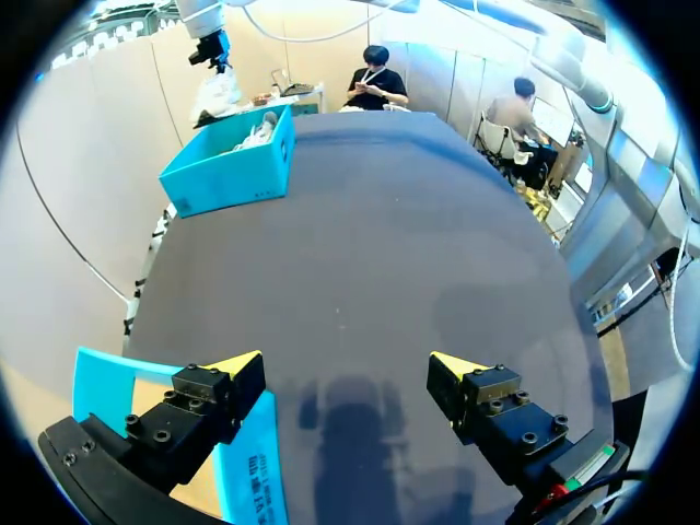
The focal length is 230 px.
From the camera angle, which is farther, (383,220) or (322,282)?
(383,220)

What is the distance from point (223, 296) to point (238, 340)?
0.089 meters

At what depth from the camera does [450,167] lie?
22.54 inches

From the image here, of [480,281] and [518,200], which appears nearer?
[480,281]

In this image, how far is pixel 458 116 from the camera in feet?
5.796

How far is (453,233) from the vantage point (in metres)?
0.422

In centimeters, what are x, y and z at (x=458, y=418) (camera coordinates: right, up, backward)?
(4.3, -5.8, -6.8)

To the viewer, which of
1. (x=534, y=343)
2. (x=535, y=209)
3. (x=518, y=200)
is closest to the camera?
(x=534, y=343)

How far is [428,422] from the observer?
23.7 centimetres

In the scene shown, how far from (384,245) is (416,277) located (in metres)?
0.083

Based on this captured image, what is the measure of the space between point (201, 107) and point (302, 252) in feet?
1.306

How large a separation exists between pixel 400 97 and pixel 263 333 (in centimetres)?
194.6

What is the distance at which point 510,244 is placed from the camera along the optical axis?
15.92 inches

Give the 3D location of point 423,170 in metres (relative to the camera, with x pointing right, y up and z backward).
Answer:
(0.205, 0.264, -0.560)

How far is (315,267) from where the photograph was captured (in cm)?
38.4

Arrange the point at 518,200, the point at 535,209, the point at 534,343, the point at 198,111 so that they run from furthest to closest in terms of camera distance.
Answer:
the point at 535,209, the point at 518,200, the point at 198,111, the point at 534,343

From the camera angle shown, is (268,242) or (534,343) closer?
(534,343)

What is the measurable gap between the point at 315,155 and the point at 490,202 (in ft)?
1.636

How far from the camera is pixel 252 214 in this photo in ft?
1.546

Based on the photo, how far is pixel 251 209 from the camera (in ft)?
1.588

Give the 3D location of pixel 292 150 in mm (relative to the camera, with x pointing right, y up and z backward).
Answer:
(-168, 360, -629)

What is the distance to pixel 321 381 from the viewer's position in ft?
0.910

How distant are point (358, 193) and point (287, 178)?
182mm
